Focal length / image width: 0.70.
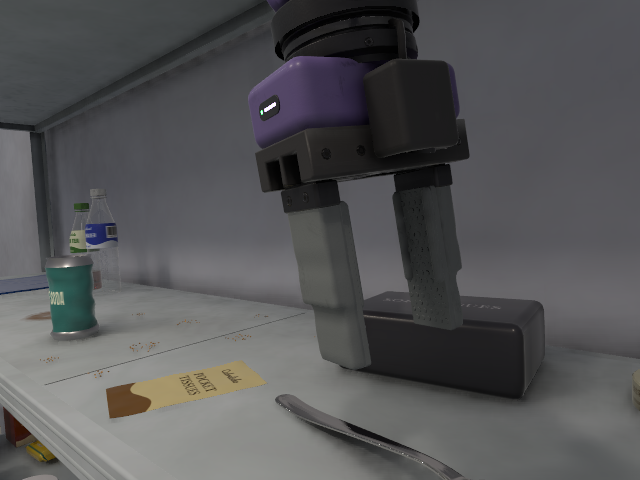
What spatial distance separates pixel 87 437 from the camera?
324mm

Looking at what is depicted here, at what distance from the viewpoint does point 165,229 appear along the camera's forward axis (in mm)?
1060

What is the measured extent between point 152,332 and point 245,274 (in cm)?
26.9

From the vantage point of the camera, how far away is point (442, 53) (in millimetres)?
566

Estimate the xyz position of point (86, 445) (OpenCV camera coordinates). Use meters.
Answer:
(-0.162, 0.143, 0.316)

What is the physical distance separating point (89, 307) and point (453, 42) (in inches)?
22.96

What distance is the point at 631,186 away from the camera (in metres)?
0.444

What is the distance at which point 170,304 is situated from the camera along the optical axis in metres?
0.823

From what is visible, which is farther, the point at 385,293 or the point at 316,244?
the point at 385,293

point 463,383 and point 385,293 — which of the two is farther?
point 385,293

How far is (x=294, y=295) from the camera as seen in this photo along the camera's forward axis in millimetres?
781

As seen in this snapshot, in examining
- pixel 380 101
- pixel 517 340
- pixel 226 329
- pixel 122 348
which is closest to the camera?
pixel 380 101

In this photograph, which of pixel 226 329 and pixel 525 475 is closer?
pixel 525 475

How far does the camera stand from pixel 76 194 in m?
1.415

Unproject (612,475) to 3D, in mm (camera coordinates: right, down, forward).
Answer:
(161, 129, 249)

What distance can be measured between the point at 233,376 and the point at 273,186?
0.905ft

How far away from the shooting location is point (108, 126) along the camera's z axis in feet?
4.015

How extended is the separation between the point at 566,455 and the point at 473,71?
1.403 feet

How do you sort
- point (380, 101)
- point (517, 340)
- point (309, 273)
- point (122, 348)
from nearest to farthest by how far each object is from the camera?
1. point (380, 101)
2. point (309, 273)
3. point (517, 340)
4. point (122, 348)

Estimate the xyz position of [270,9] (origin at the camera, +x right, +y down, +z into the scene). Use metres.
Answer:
(-0.076, -0.355, 0.700)

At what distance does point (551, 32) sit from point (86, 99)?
1.126 metres

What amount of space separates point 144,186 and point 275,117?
1.011 metres

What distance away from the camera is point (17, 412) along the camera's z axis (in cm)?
43.2
